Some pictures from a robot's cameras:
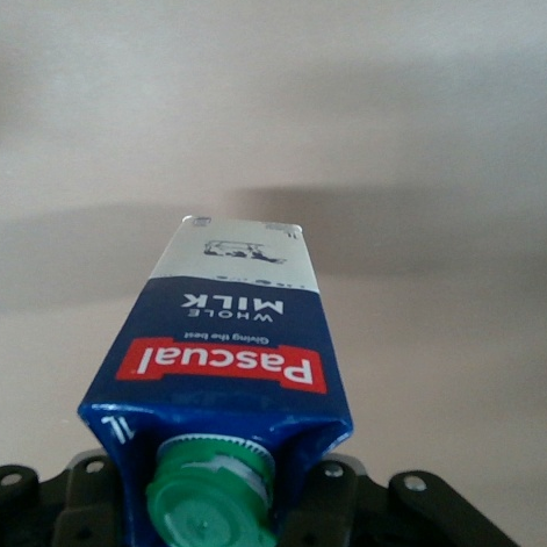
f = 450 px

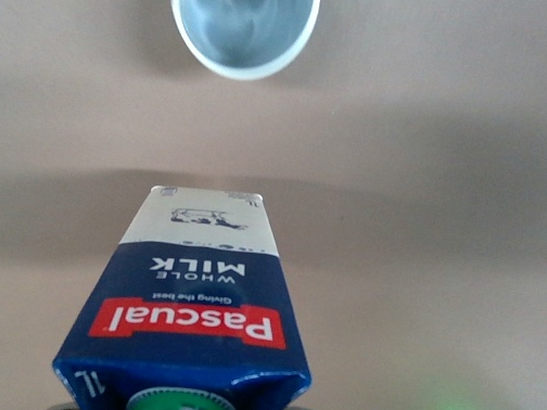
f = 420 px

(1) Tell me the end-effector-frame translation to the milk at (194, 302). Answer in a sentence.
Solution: The end effector reaches the milk at (194, 302) with its fingertips after moving 0 in to the right, 2 in up and 1 in back.
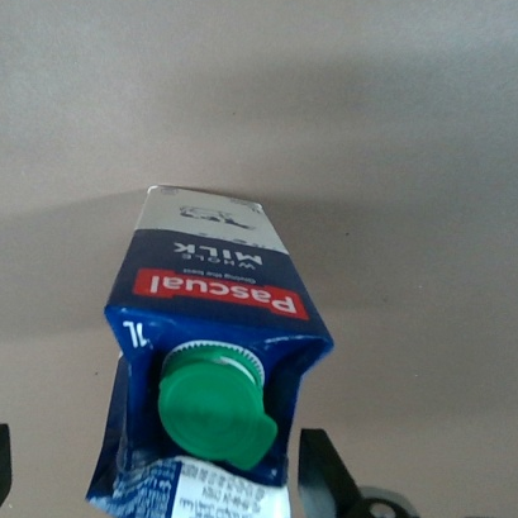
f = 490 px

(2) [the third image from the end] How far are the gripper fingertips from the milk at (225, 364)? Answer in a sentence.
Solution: From the end effector fingertips to the milk at (225, 364) it is 2 in.
